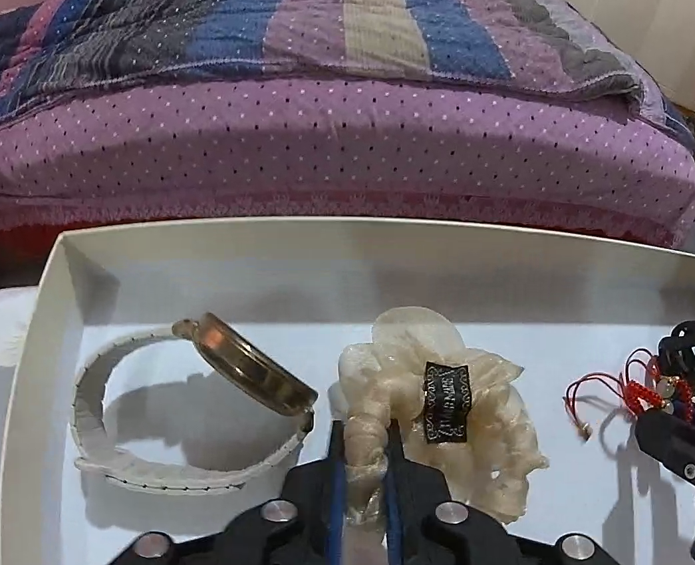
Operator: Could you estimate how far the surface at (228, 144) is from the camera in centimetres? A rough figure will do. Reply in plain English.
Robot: That's 70 centimetres.
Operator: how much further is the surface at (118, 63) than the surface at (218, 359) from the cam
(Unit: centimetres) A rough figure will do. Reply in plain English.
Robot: 58 centimetres farther.
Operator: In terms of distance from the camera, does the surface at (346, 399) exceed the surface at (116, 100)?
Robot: No.
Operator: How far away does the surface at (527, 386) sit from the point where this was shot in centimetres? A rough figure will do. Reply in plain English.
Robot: It's about 14 centimetres away.
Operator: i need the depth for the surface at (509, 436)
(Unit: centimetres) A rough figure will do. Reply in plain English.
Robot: Maybe 11 centimetres.
